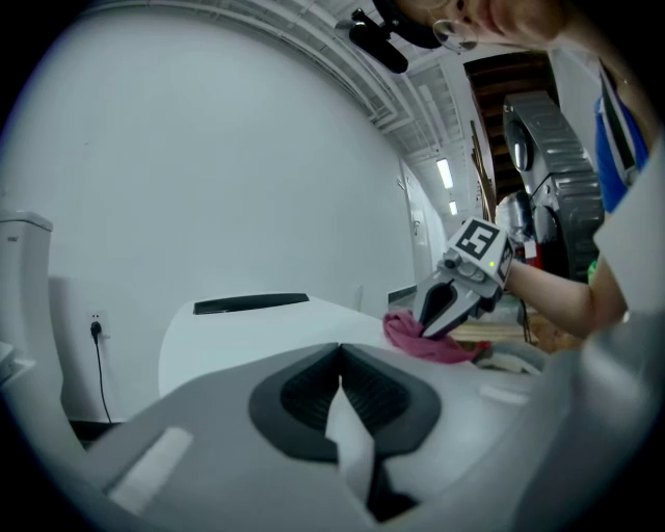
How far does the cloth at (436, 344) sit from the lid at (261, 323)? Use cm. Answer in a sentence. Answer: The distance from the lid at (261, 323) to the cloth at (436, 344) is 28.6 centimetres.
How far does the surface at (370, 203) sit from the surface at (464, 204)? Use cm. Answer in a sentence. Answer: The distance from the surface at (464, 204) to the surface at (370, 203) is 514.9 centimetres.
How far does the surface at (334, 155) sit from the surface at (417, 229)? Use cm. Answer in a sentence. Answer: The distance from the surface at (417, 229) to the surface at (334, 155) is 180.9 centimetres.
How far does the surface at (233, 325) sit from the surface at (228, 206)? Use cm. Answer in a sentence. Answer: The distance from the surface at (228, 206) to the surface at (233, 325) is 50.4 centimetres.
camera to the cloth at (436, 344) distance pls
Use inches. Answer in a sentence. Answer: The estimated depth of the cloth at (436, 344) from the camera is 6.7 inches.
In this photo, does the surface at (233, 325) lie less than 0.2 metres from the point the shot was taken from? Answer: no
